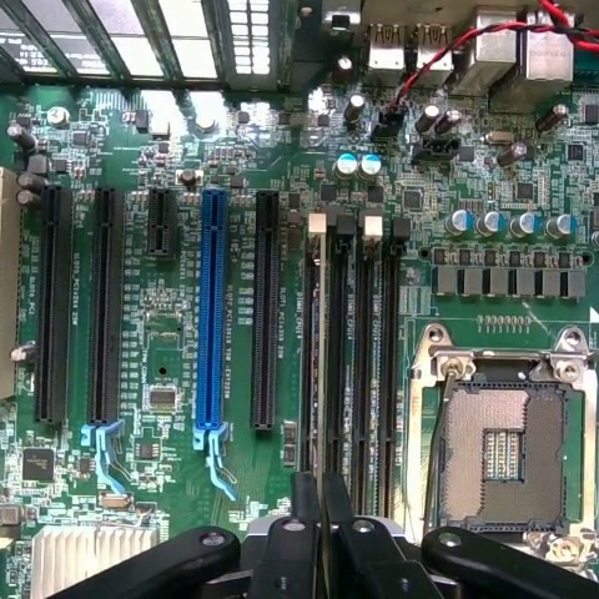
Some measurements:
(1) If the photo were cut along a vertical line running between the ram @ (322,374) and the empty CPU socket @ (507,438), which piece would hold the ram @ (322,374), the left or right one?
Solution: Left
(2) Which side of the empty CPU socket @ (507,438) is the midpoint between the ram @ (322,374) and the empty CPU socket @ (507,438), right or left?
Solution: Left
